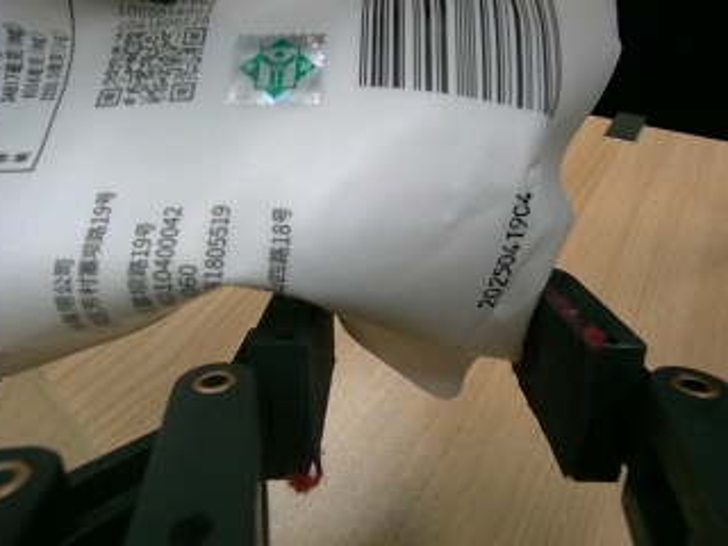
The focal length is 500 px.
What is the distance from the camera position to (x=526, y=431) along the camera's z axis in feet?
0.554

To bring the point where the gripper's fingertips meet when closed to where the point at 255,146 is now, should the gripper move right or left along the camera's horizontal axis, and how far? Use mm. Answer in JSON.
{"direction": "left", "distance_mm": 25}

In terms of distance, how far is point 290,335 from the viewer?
0.068 m

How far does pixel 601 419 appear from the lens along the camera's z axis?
0.228ft

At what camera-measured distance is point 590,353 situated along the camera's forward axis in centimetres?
6.7

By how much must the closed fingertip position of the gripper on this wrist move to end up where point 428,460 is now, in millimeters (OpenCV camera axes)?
(9, 54, 48)

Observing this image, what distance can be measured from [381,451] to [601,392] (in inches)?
4.29

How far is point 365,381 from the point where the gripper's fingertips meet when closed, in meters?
0.082

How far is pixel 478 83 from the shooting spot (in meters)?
0.062

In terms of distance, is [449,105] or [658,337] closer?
[449,105]

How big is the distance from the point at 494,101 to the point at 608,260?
0.207 meters

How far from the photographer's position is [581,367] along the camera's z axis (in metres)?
0.069

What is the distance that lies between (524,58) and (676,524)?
0.202 ft

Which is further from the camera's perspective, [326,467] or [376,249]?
[326,467]

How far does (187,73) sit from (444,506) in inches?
5.45

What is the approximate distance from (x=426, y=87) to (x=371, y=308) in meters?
0.029

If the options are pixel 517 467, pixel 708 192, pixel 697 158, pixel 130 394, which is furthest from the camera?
pixel 697 158

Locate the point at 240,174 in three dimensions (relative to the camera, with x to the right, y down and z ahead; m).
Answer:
(-0.015, -0.012, 0.059)

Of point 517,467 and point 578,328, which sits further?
point 517,467

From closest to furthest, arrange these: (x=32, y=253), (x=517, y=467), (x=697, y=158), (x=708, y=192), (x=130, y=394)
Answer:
(x=32, y=253), (x=517, y=467), (x=130, y=394), (x=708, y=192), (x=697, y=158)

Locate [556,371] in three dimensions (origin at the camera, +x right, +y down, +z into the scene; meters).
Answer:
(0.030, 0.015, 0.076)

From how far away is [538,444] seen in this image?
6.49 inches

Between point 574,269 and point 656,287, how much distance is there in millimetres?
37

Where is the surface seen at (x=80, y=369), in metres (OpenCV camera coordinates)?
(-0.111, 0.038, 0.195)

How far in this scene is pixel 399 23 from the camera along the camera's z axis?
6.3 centimetres

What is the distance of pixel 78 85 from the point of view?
0.205 ft

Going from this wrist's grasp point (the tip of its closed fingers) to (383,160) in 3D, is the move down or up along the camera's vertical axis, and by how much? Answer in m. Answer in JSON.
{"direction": "up", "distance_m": 0.021}
